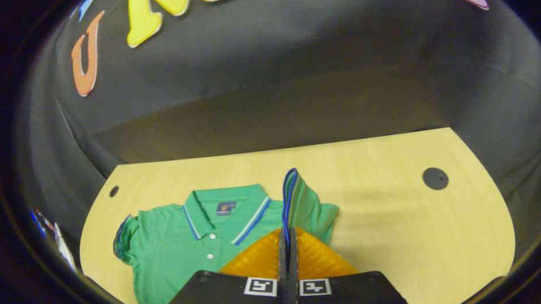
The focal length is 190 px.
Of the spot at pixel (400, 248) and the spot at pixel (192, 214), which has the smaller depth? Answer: the spot at pixel (400, 248)
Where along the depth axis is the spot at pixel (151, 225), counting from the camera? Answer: 30.0cm
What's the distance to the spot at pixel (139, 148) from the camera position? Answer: 44.8cm
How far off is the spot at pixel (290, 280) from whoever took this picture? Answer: 6.7cm
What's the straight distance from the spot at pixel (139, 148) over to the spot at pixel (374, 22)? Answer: 63.2cm
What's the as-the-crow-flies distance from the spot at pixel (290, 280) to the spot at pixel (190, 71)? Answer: 32.5cm
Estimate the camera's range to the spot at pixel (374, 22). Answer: 15.7cm
